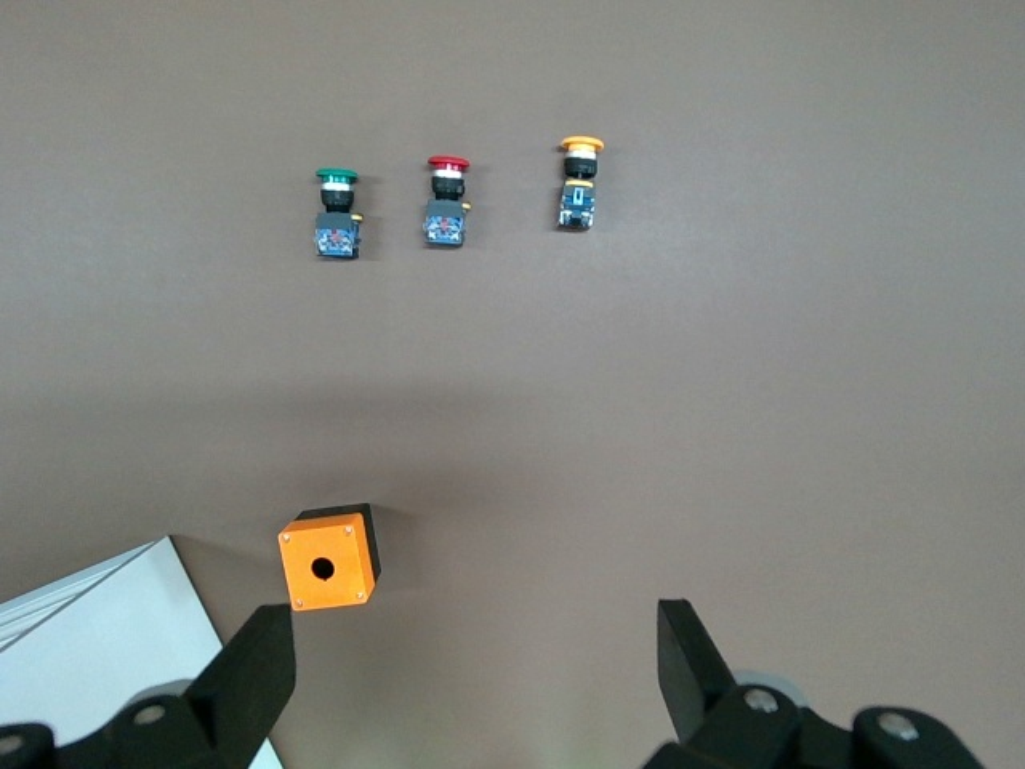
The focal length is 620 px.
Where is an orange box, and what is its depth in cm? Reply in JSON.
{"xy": [329, 545], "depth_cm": 56.8}
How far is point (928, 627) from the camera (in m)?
0.64
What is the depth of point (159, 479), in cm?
62.4
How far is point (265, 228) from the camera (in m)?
0.59
